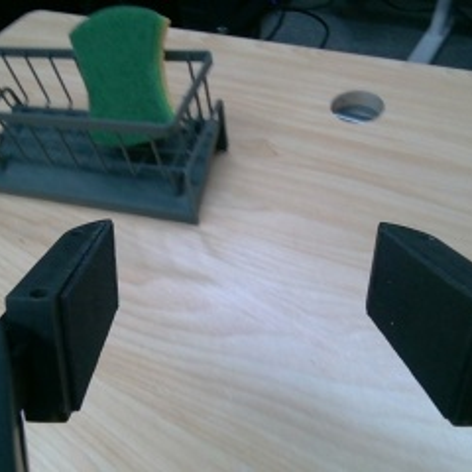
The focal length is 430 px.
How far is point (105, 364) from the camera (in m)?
0.299
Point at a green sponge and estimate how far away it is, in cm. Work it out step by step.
Pixel: (117, 40)
Opposite edges: (79, 68), (162, 63)
Span in the image = √((162 - 79)² + (68 - 63)²) = 83 px
Real span ≈ 6.7 cm
Distance from the camera = focal length · real span / span in the image = 430 · 6.7 / 83 = 34.7 cm
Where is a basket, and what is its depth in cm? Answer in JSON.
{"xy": [142, 176], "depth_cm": 38.0}
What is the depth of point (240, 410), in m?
0.267
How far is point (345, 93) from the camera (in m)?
0.434
